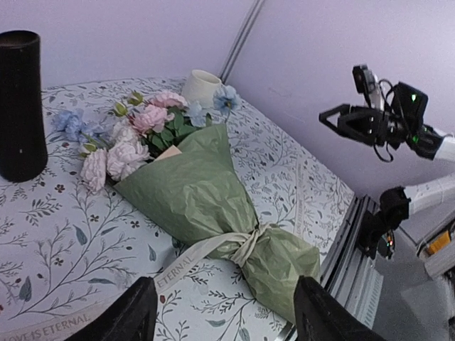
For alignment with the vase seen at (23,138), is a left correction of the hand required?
Yes.
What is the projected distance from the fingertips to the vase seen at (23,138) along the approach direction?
Around 17.8 cm to go.
